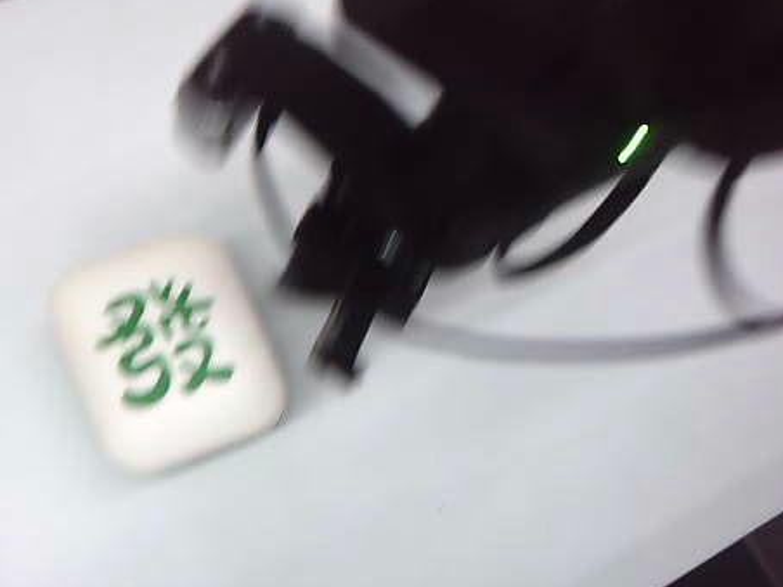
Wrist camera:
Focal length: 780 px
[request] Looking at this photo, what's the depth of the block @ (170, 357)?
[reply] About 33.4 cm.
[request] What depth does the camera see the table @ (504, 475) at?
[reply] About 41.0 cm.
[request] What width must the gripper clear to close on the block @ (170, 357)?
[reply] About 8.4 cm.
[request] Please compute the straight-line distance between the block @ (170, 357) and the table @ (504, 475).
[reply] About 18.5 cm.
